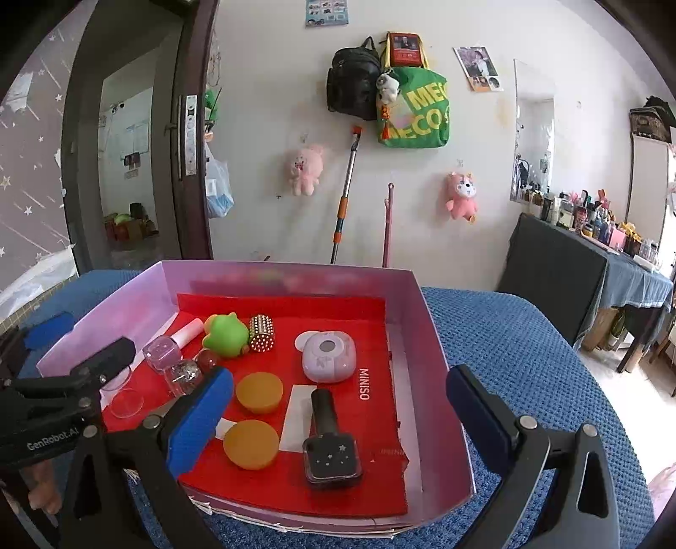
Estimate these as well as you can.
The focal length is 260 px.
**Question:** Want the green frog toy farther from the image centre? Push it from which side, right or left?
**Answer:** Right

**Question:** Between the claim that the dark nail polish bottle seen at column 330, row 443 is further left than the green frog toy and the claim that the green frog toy is further left than the dark nail polish bottle seen at column 330, row 443, which is mistaken, the first claim or the second claim?
**Answer:** The first claim

**Question:** If the robot collected items in top-down order as shown in the photo, which of the dark nail polish bottle seen at column 330, row 443 or the lilac gadget would be collected later?
**Answer:** The dark nail polish bottle

